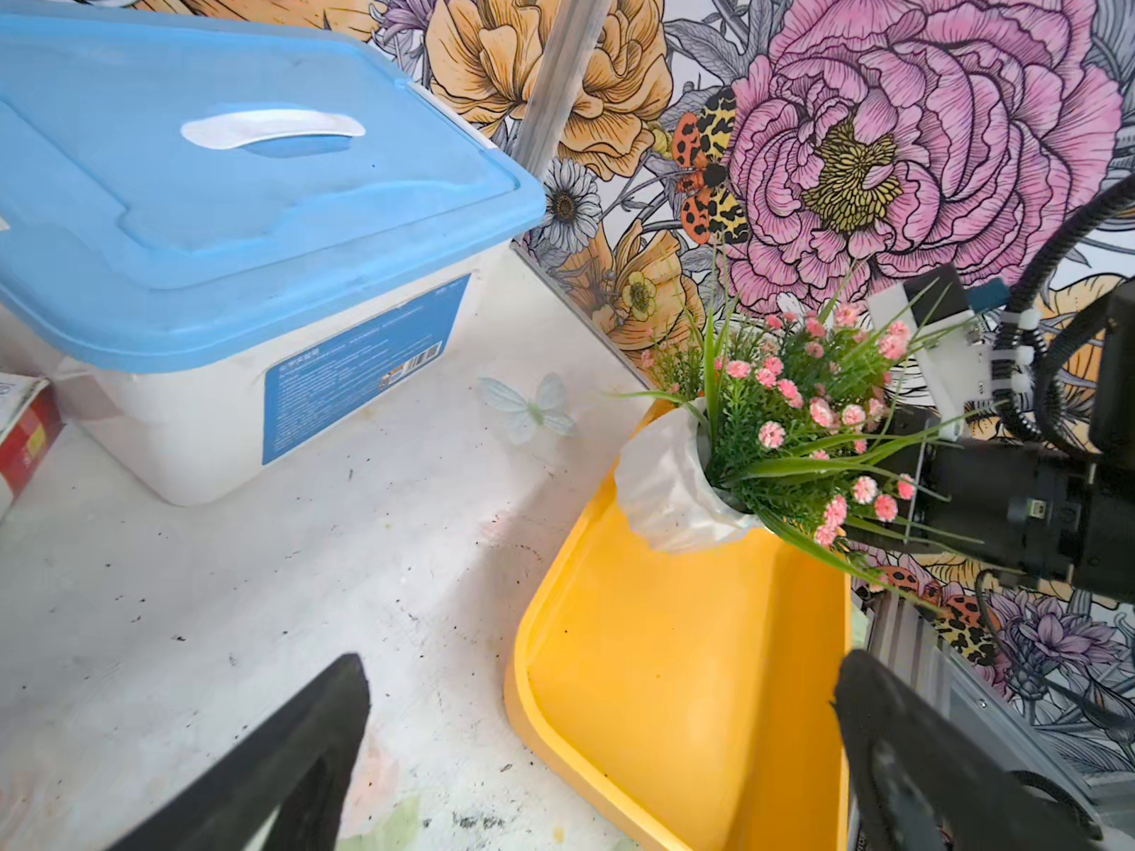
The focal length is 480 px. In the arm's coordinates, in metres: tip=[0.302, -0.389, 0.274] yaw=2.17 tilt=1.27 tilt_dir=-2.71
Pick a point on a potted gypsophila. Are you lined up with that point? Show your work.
Potted gypsophila: at (767, 450)
Going straight down, the gripper lands at: (395, 820)
Offset right in the image ≈ 0.103 m
Offset up in the image ≈ 0.116 m
Image right, in the arm's axes = (cos(yaw), sin(yaw)) = (cos(2.17), sin(2.17)) = (-0.564, 0.826)
Image up, in the arm's axes = (-sin(yaw), cos(yaw)) = (-0.826, -0.564)
Move = offset right * image right + offset up * image up = 0.103 * (-0.564, 0.826) + 0.116 * (-0.826, -0.564) = (-0.154, 0.020) m
New position = tip + move = (0.302, -0.389) + (-0.154, 0.020) = (0.148, -0.369) m
Distance to move = sqrt((-0.154)^2 + 0.020^2) = 0.155 m
Lined up (within 0.02 m)? 0.155 >= 0.02, so no
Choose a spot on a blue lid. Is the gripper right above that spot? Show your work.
Blue lid: at (172, 249)
Going straight down, the gripper lands at: (395, 820)
Offset right in the image ≈ -0.171 m
Offset up in the image ≈ 0.166 m
Image right, in the arm's axes = (cos(yaw), sin(yaw)) = (cos(2.17), sin(2.17)) = (-0.564, 0.826)
Image up, in the arm's axes = (-sin(yaw), cos(yaw)) = (-0.826, -0.564)
Move = offset right * image right + offset up * image up = -0.171 * (-0.564, 0.826) + 0.166 * (-0.826, -0.564) = (-0.041, -0.235) m
New position = tip + move = (0.302, -0.389) + (-0.041, -0.235) = (0.261, -0.624) m
Distance to move = sqrt((-0.041)^2 + (-0.235)^2) = 0.239 m
Lined up (within 0.02 m)? 0.239 >= 0.02, so no
